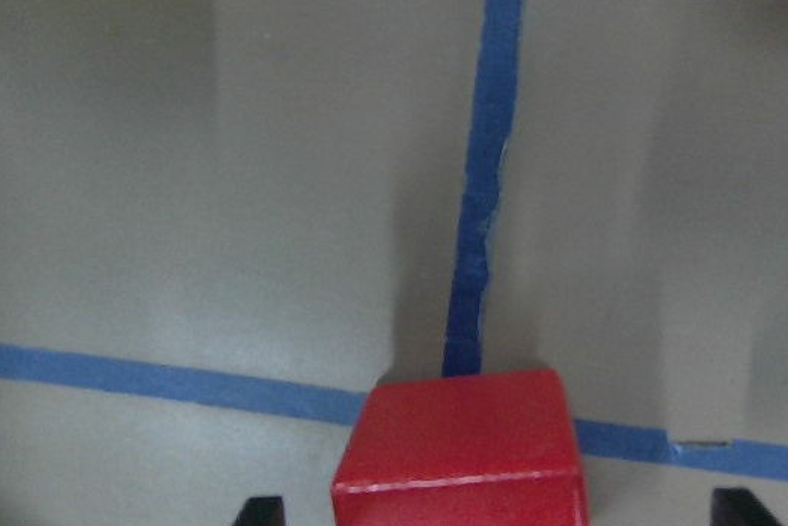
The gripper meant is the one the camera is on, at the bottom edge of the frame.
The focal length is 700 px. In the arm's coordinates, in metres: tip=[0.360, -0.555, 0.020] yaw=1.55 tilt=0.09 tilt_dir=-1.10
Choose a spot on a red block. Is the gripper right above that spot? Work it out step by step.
Red block: at (460, 492)
Spot straight below the gripper: (493, 507)
Offset right in the picture ≈ -0.005 m
Offset up in the picture ≈ 0.017 m
Picture right, in the arm's axes = (cos(yaw), sin(yaw)) = (cos(1.55), sin(1.55)) = (0.021, 1.000)
Picture up, in the arm's axes = (-sin(yaw), cos(yaw)) = (-1.000, 0.021)
Move = offset right × picture right + offset up × picture up = -0.005 × (0.021, 1.000) + 0.017 × (-1.000, 0.021) = (-0.017, -0.005) m
Goal = tip + move = (0.360, -0.555) + (-0.017, -0.005) = (0.343, -0.560) m
Distance to move = √((-0.017)² + (-0.005)²) = 0.018 m
Lined up (within 0.02 m)? 0.018 < 0.02, so yes
